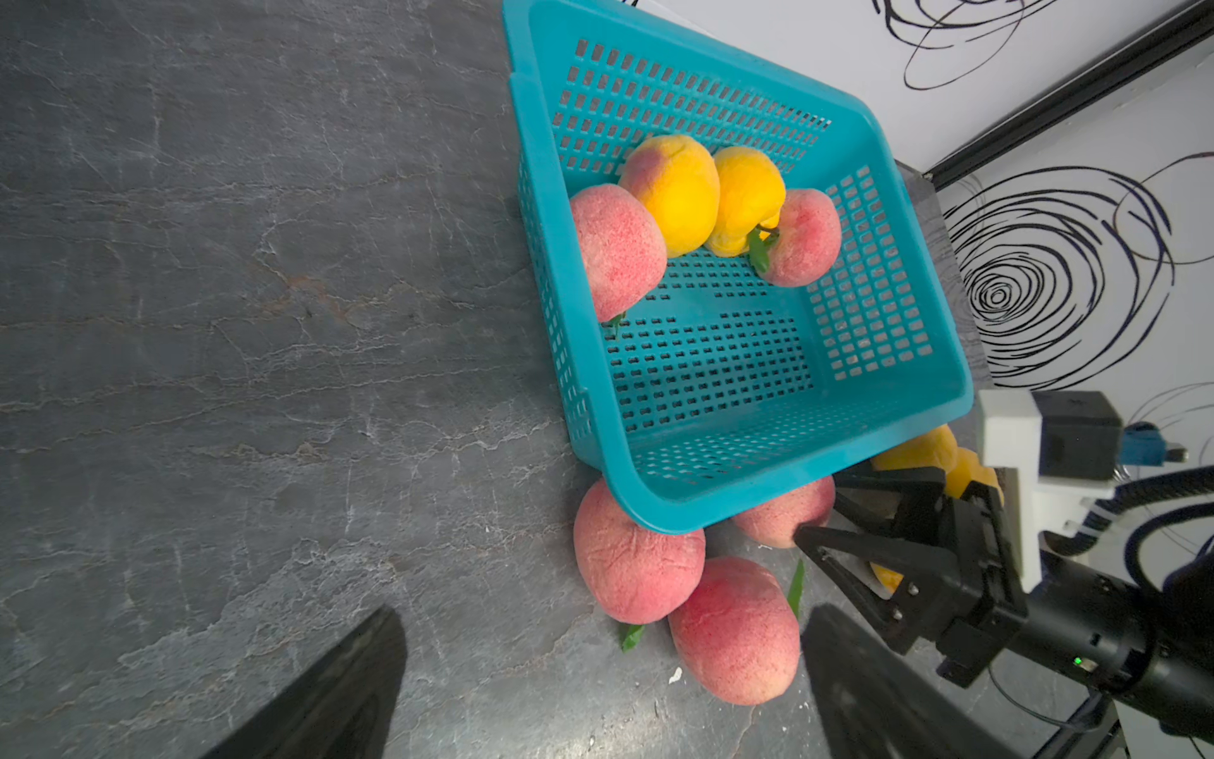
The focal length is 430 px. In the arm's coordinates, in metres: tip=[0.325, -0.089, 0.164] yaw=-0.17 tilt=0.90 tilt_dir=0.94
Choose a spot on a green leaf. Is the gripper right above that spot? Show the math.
Green leaf: pixel (626, 639)
Where the gripper would land: (457, 570)
Gap right in the picture ≈ 0.102 m
Gap up in the picture ≈ -0.040 m
Picture right, in the arm's axes = (cos(yaw), sin(yaw)) = (cos(-0.17), sin(-0.17)) = (0.986, -0.169)
Picture up, in the arm's axes = (-sin(yaw), cos(yaw)) = (0.169, 0.986)
Move = gap right × picture right + gap up × picture up = 0.102 × (0.986, -0.169) + (-0.040) × (0.169, 0.986) = (0.094, -0.057) m
New position = tip + move = (0.325, -0.089) + (0.094, -0.057) = (0.419, -0.146) m
Length of the move = √(0.094² + (-0.057)²) = 0.110 m
Lined up (within 0.02 m)? 0.110 ≥ 0.02, so no
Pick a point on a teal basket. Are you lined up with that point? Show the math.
Teal basket: pixel (748, 386)
Where the gripper would land: (457, 570)
Gap right in the picture ≈ 0.227 m
Gap up in the picture ≈ 0.129 m
Picture right, in the arm's axes = (cos(yaw), sin(yaw)) = (cos(-0.17), sin(-0.17)) = (0.986, -0.169)
Picture up, in the arm's axes = (-sin(yaw), cos(yaw)) = (0.169, 0.986)
Move = gap right × picture right + gap up × picture up = 0.227 × (0.986, -0.169) + 0.129 × (0.169, 0.986) = (0.246, 0.089) m
New position = tip + move = (0.325, -0.089) + (0.246, 0.089) = (0.571, 0.000) m
Length of the move = √(0.246² + 0.089²) = 0.262 m
Lined up (within 0.02 m)? 0.262 ≥ 0.02, so no
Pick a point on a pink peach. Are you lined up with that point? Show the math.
Pink peach: pixel (642, 567)
Where the gripper would land: (457, 570)
Gap right in the picture ≈ 0.077 m
Gap up in the picture ≈ 0.003 m
Picture right, in the arm's axes = (cos(yaw), sin(yaw)) = (cos(-0.17), sin(-0.17)) = (0.986, -0.169)
Picture up, in the arm's axes = (-sin(yaw), cos(yaw)) = (0.169, 0.986)
Move = gap right × picture right + gap up × picture up = 0.077 × (0.986, -0.169) + 0.003 × (0.169, 0.986) = (0.076, -0.010) m
New position = tip + move = (0.325, -0.089) + (0.076, -0.010) = (0.401, -0.099) m
Length of the move = √(0.076² + (-0.010)²) = 0.077 m
Lined up (within 0.02 m)? 0.077 ≥ 0.02, so no
